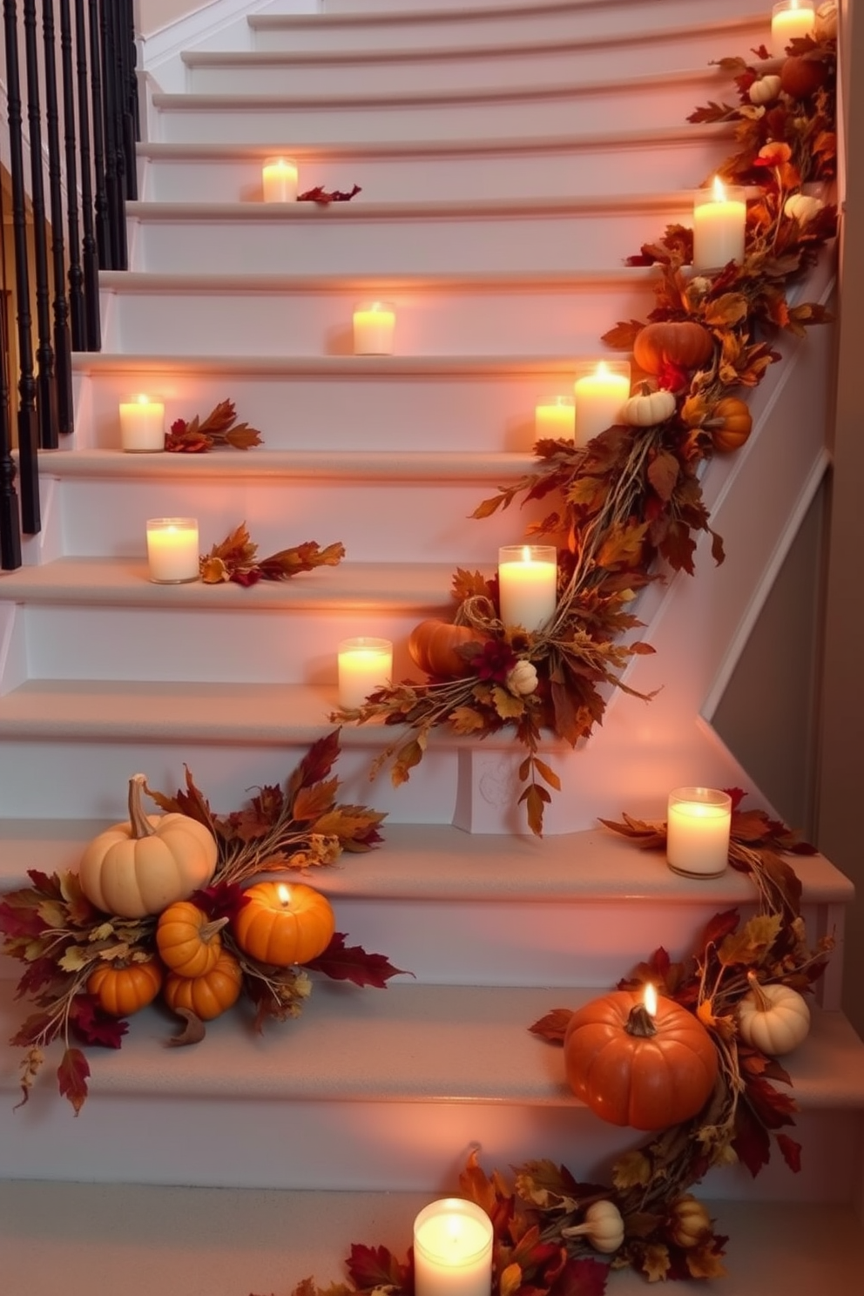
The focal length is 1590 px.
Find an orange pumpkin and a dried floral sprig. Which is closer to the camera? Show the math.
Orange pumpkin: pixel (638, 1060), depth ≈ 198.5 cm
Dried floral sprig: pixel (262, 569), depth ≈ 253.3 cm
Depths: 198.5 < 253.3
Closer to the camera: orange pumpkin
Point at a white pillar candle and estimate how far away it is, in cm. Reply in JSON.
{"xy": [698, 831], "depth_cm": 222.1}
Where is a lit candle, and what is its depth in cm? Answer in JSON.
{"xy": [718, 227], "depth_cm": 261.5}
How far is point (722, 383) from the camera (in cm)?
242.0
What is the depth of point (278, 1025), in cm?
215.7
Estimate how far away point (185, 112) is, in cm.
350.0
